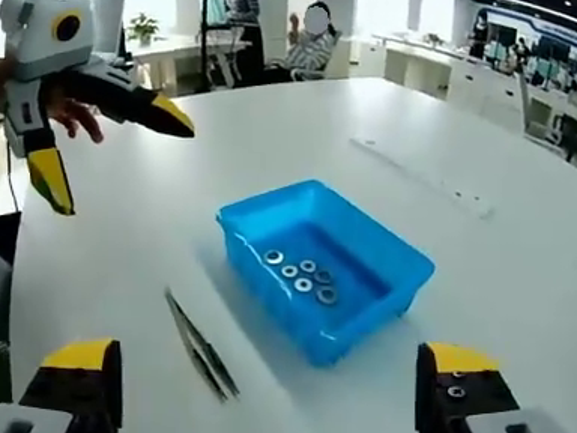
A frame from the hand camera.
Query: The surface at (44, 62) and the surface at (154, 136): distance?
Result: 40.4 centimeters.
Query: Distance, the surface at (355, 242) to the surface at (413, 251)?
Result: 7.0 centimeters.
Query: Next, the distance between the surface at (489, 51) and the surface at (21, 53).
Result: 551.9 centimeters.
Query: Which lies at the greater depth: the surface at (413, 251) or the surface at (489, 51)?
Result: The surface at (489, 51).
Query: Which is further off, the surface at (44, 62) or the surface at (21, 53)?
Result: The surface at (44, 62).
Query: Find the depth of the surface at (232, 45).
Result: 204.9 centimeters.
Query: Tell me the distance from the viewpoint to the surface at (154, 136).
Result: 56.5 centimeters.
